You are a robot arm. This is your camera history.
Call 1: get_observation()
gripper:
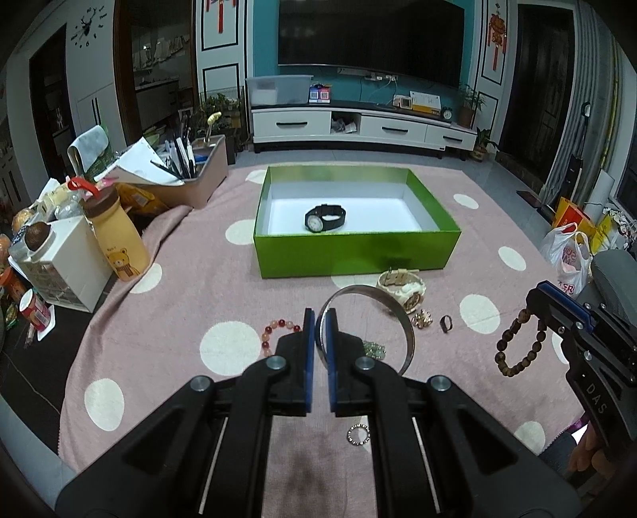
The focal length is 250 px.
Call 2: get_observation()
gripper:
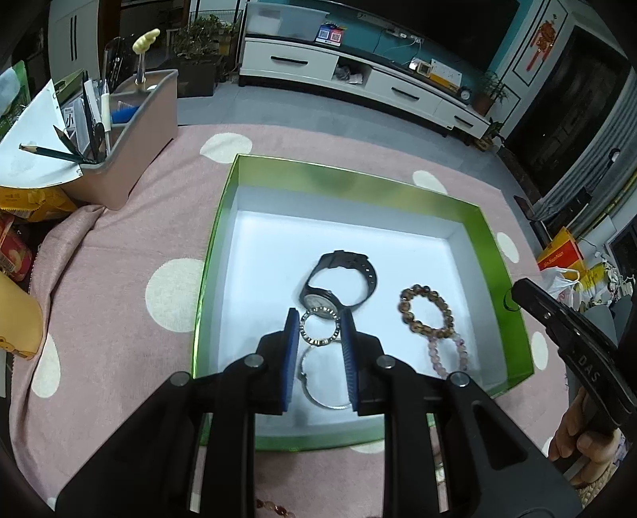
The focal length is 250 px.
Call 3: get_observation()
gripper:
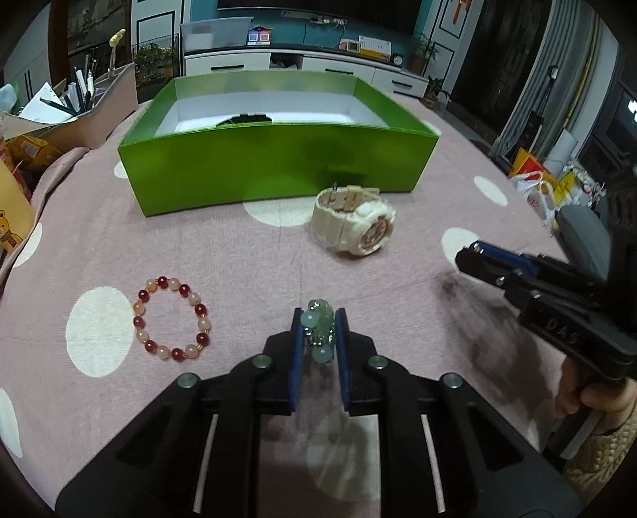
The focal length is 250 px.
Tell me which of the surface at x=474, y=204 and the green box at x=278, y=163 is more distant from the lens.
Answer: The surface at x=474, y=204 is the more distant one.
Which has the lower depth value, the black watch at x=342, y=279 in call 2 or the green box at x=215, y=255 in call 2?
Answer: The green box is closest.
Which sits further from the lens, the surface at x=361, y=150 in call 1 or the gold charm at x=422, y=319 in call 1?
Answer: The surface at x=361, y=150 in call 1 lies farther out.
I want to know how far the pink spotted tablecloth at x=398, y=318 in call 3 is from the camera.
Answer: Somewhere near 161 millimeters.
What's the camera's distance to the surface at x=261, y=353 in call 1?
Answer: Looks like 245 millimeters.
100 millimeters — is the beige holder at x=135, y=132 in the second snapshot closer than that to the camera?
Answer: nope
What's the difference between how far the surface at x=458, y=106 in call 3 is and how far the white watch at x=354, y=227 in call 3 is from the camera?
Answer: My estimate is 1955 millimeters.
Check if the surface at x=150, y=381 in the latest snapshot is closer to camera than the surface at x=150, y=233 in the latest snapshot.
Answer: yep
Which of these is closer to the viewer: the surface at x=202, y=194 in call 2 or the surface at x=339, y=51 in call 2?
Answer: That's the surface at x=202, y=194 in call 2.
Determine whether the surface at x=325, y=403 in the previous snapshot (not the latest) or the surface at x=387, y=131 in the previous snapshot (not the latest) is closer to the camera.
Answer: That would be the surface at x=325, y=403 in the previous snapshot (not the latest).
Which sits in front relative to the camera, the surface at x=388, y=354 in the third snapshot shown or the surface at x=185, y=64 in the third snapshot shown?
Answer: That's the surface at x=388, y=354 in the third snapshot shown.
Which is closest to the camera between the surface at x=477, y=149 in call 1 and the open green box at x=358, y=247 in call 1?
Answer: I'd say the open green box at x=358, y=247 in call 1.
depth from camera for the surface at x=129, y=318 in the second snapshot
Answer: The depth is 157 millimeters.
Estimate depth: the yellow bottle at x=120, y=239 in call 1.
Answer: 266 millimeters, roughly.
